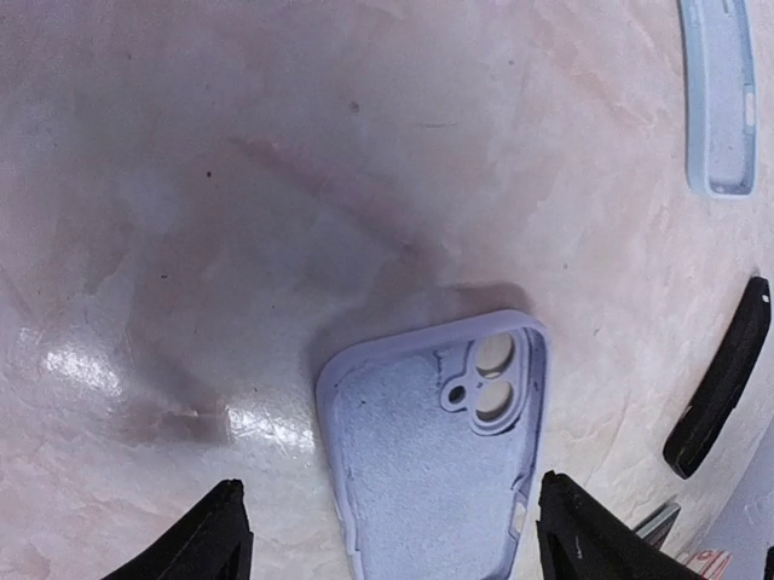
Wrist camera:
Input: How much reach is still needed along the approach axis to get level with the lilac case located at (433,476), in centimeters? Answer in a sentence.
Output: Measured along the approach axis, the fingertips are short of the lilac case located at (433,476) by 4 cm.
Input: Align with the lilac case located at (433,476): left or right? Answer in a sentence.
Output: Compared with the jaws, the lilac case located at (433,476) is off to the right.
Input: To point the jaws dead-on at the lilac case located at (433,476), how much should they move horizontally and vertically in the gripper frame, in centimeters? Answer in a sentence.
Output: The sideways and vertical offset from the gripper's axis to the lilac case located at (433,476) is 1 cm right and 3 cm down.
